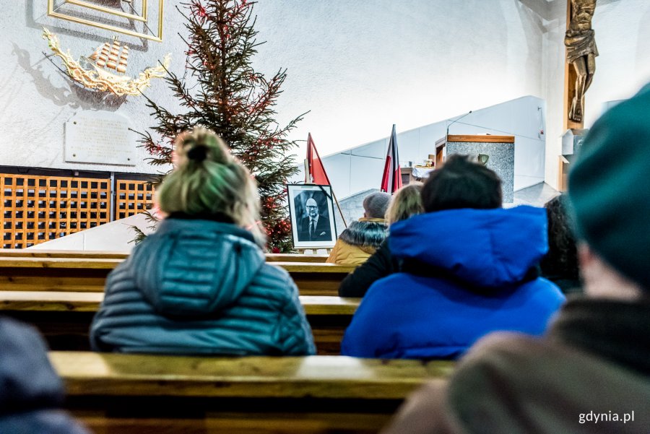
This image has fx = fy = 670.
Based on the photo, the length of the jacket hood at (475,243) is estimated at 0.38 m.
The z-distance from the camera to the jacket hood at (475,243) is 1.60 m.
